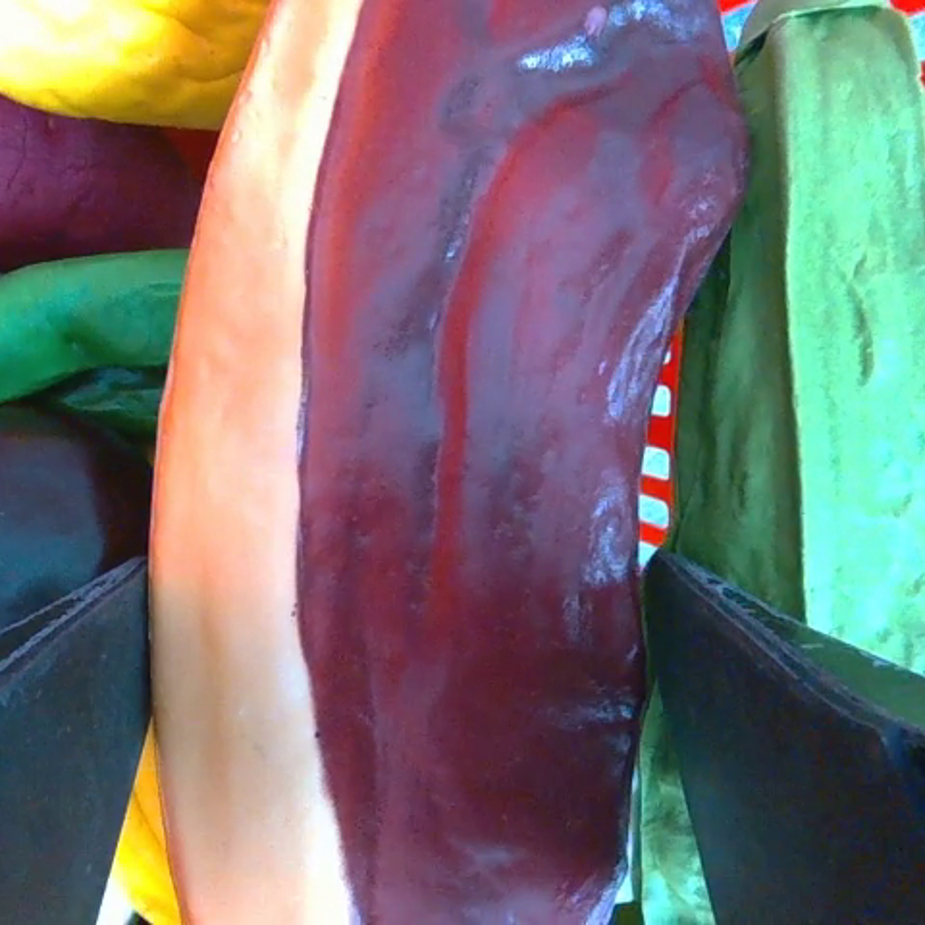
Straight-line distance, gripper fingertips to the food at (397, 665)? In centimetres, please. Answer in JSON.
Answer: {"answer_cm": 3.3}
